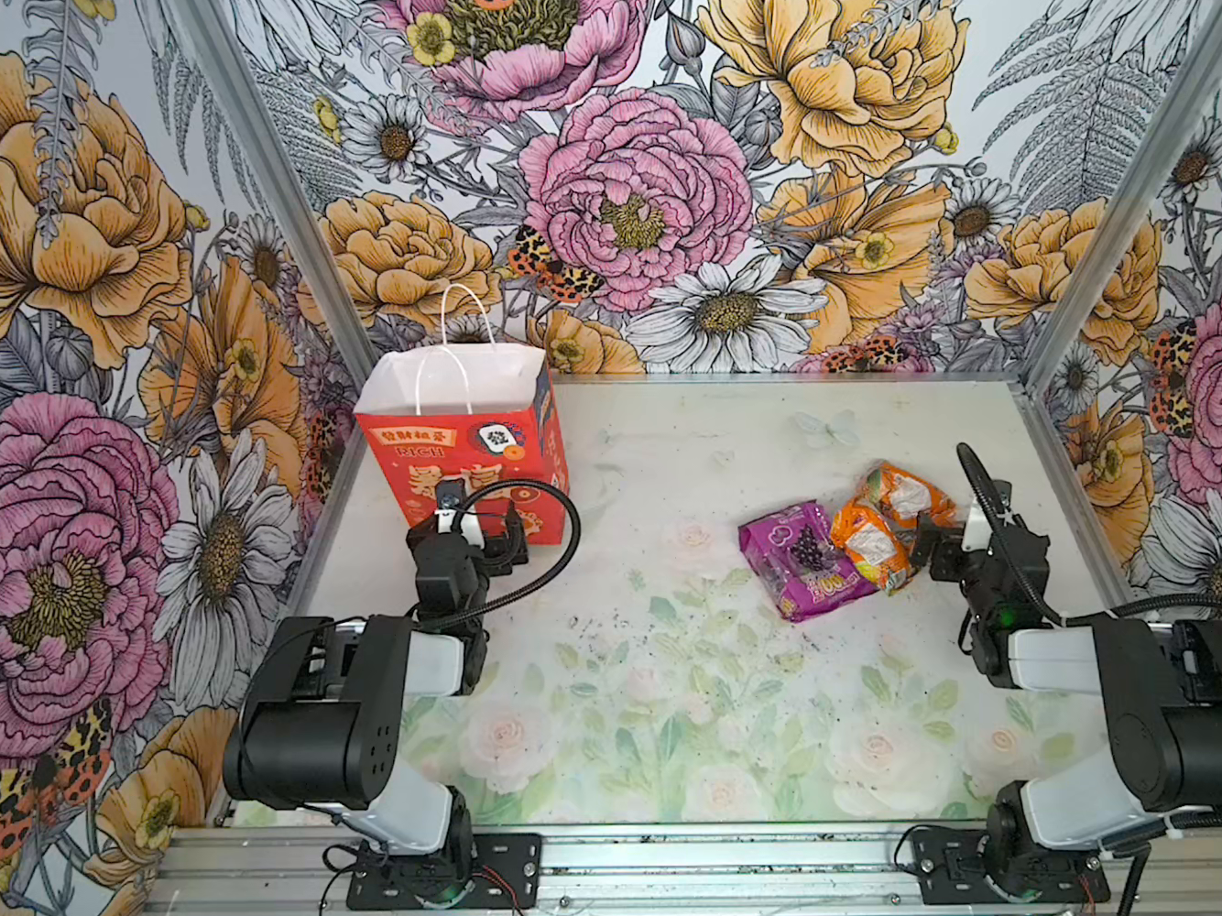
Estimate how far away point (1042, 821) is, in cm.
64.3
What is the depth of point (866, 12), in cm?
83.7
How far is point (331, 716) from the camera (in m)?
0.469
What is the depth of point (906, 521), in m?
0.988
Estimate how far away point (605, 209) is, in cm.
102.6
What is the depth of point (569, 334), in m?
1.206
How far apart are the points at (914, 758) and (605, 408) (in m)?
0.715
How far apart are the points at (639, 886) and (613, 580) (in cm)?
37.6
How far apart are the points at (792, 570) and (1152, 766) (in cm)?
49.7
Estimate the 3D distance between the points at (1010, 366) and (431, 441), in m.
1.013
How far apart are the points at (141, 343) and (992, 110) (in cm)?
105.5
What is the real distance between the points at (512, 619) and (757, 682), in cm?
33.8
